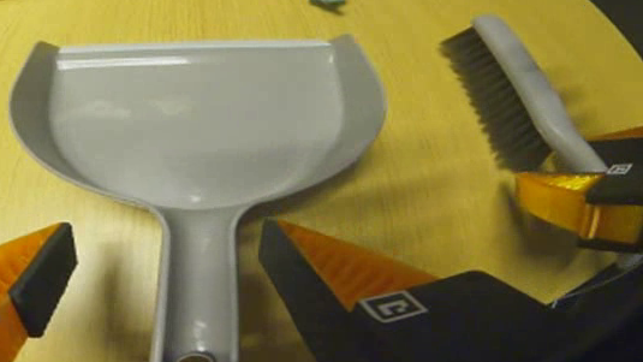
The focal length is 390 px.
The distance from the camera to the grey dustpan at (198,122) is 197 mm.
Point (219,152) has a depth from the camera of 195 mm.
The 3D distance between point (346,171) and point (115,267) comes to 130 mm.
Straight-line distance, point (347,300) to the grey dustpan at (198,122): 142 mm.
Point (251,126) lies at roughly 205 mm from the camera.
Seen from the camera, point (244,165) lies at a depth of 196 mm.
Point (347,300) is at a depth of 101 mm.
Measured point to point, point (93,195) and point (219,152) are 71 mm apart.
